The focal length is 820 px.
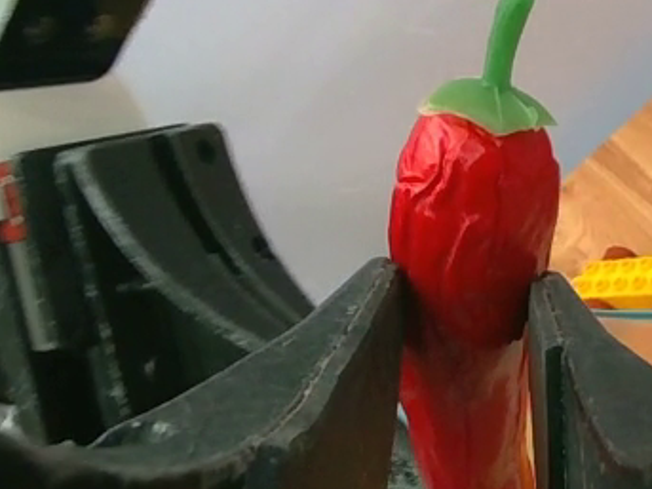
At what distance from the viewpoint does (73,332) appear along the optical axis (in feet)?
0.73

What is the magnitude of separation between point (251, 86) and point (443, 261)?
24.09 inches

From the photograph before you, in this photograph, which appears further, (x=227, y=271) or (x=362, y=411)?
(x=227, y=271)

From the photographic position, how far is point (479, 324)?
133 mm

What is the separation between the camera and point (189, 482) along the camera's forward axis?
0.176ft

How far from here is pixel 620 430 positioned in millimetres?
73

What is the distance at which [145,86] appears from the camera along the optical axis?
71.1 centimetres

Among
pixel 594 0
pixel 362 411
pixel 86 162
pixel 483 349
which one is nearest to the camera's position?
pixel 362 411

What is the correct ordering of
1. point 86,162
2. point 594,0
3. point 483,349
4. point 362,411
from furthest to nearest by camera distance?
point 594,0
point 86,162
point 483,349
point 362,411

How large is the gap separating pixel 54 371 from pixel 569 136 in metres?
0.62

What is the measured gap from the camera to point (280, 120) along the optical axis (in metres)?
0.73

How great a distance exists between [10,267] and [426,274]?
131mm

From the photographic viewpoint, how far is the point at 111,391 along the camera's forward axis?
0.748ft

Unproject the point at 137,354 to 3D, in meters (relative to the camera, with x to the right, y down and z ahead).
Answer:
(-0.047, 0.028, 0.228)

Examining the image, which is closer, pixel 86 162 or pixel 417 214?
pixel 417 214

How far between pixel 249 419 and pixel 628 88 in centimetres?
74.6

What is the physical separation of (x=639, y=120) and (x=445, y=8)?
7.89 inches

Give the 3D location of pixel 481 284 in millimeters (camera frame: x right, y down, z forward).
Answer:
(25, 6, 128)

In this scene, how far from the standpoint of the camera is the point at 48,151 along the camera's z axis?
219mm

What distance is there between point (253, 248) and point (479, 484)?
0.10 meters

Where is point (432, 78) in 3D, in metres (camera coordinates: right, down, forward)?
(0.097, -0.149, 0.728)

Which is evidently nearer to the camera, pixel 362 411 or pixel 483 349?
pixel 362 411

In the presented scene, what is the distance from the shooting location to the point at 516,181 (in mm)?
121
